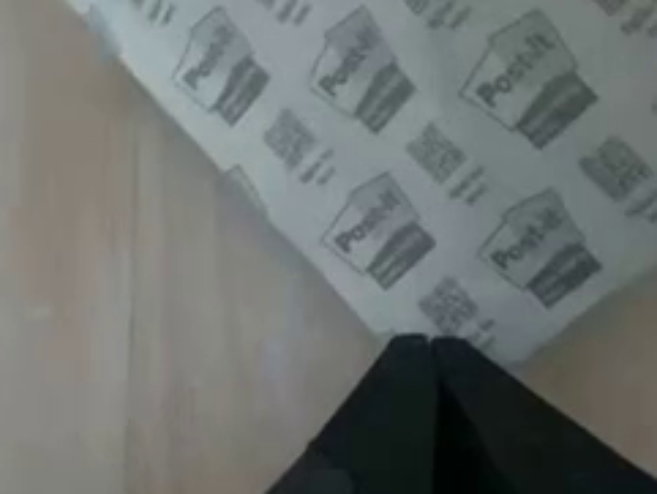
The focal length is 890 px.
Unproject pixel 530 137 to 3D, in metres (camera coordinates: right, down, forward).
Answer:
(0.023, -0.013, 0.101)

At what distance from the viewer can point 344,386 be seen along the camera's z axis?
0.117m

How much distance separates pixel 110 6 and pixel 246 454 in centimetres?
6.2

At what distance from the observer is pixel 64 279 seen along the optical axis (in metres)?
0.123

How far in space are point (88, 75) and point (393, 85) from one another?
0.048 metres

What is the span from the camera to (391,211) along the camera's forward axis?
111 mm

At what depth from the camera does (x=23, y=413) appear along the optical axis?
0.121 meters

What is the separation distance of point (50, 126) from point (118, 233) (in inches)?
0.74

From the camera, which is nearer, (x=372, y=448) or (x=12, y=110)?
(x=372, y=448)

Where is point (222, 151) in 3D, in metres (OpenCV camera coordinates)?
(-0.014, -0.013, 0.118)

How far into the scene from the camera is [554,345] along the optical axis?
114 millimetres

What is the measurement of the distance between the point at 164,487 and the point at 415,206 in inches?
1.95

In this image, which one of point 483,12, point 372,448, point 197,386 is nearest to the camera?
point 372,448

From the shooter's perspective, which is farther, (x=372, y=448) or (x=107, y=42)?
(x=107, y=42)

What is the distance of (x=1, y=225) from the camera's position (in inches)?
4.93

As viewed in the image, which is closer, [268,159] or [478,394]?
[478,394]

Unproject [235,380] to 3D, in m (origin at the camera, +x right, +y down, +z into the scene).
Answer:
(-0.012, 0.018, 0.118)

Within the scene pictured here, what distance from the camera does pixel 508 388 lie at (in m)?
0.089

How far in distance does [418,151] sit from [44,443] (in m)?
0.063

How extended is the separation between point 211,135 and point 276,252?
18mm

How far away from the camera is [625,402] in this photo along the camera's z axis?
4.42 inches

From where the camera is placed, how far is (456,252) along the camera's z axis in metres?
0.109

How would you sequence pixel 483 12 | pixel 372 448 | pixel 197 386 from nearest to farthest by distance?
pixel 372 448
pixel 483 12
pixel 197 386
